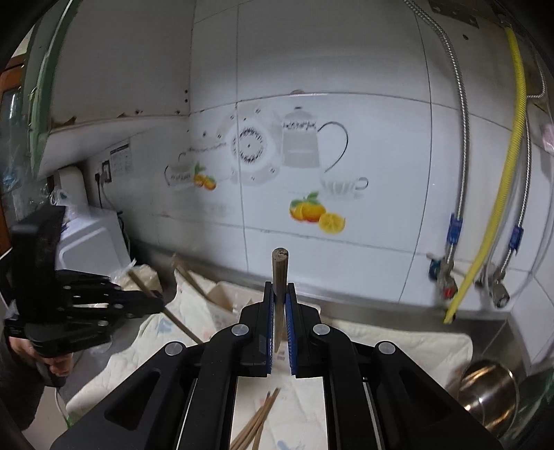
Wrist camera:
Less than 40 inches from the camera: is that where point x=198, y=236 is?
Yep.
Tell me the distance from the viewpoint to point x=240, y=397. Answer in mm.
Close to 296 millimetres.
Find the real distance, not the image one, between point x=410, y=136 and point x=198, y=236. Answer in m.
The distance is about 0.491 metres.
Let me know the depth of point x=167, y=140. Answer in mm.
Roughly 426 millimetres.
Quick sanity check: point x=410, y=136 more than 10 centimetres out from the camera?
Yep.
